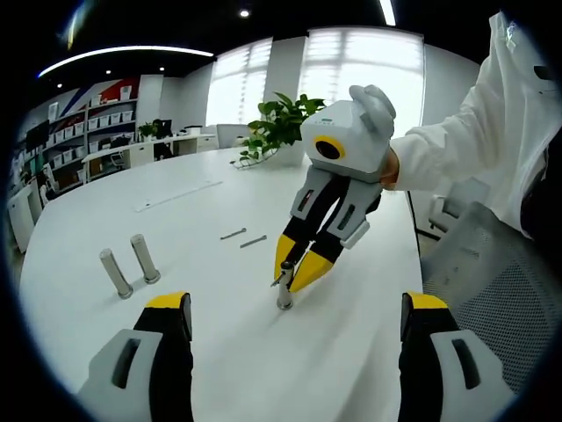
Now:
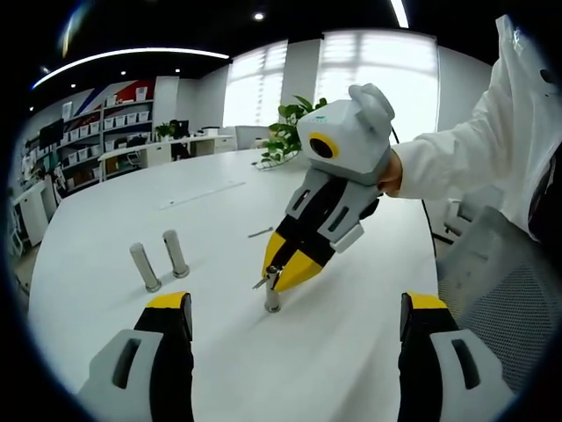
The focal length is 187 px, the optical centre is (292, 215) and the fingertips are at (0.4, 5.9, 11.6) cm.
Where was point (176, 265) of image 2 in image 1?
[146, 270]
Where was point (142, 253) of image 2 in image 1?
[111, 259]
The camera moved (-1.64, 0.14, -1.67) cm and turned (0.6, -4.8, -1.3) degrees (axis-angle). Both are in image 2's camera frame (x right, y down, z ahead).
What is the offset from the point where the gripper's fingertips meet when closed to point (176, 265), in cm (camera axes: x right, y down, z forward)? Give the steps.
Same point in image 1: (146, 270)
Lens distortion: too large to triangulate
Estimated depth ≈ 20.5 cm
Right of the camera ≈ -15.2 cm
Down from the camera ≈ 6.6 cm
From the fingertips = (right, down, depth) - fingertips = (-15.2, 6.6, 20.5) - (0.4, 5.9, 11.6) = (-15.6, 0.7, 8.9) cm
Would closing now pinch that exact spot? no
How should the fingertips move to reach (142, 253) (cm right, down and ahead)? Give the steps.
Same point in image 1: (111, 259)
Lens distortion: too large to triangulate
Estimated depth ≈ 16.1 cm
Right of the camera ≈ -17.5 cm
Down from the camera ≈ 4.4 cm
From the fingertips = (right, down, depth) - fingertips = (-17.5, 4.4, 16.1) - (0.4, 5.9, 11.6) = (-17.9, -1.5, 4.5) cm
Would closing now pinch that exact spot? no
